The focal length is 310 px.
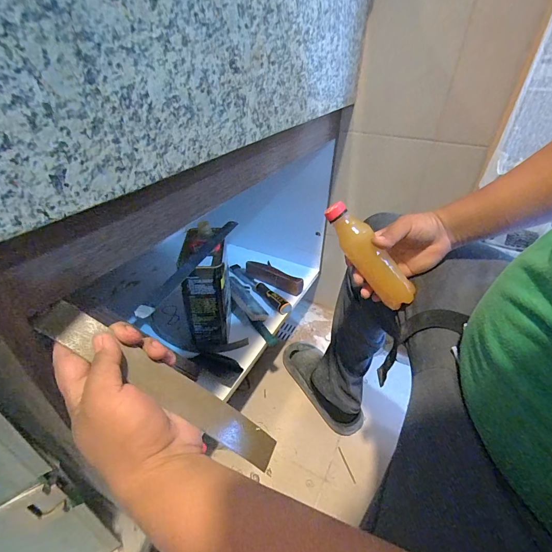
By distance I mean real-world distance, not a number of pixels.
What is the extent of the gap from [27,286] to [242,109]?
28.1 cm

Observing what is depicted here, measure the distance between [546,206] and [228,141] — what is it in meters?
0.392

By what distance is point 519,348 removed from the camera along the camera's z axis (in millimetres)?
235

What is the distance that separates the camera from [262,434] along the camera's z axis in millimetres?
292

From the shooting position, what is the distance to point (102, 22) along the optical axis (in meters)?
0.198

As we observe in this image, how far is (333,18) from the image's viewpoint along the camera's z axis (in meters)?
0.495

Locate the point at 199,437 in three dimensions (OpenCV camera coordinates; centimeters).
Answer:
(-6.0, 12.6, 23.6)

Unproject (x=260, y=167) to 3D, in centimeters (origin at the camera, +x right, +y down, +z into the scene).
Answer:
(-2.5, -17.5, 49.4)

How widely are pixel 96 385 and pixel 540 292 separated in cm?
32.9

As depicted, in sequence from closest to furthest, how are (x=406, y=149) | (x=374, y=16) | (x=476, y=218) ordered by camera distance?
1. (x=476, y=218)
2. (x=374, y=16)
3. (x=406, y=149)

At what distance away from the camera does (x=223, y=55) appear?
30.2 centimetres

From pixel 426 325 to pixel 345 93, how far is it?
51.9 cm

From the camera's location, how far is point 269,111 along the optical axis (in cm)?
40.9

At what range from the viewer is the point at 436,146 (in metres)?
0.700

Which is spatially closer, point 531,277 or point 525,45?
point 531,277

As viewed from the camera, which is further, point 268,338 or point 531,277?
point 268,338

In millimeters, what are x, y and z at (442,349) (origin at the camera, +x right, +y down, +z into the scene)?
(193, 86, 356)

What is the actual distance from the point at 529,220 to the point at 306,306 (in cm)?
76.8

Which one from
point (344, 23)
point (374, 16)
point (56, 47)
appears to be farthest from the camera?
point (374, 16)

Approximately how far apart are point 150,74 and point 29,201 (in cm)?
13.3

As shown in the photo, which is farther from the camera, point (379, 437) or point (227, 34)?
point (379, 437)

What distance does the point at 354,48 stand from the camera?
2.049ft

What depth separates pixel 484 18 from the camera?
0.569 metres
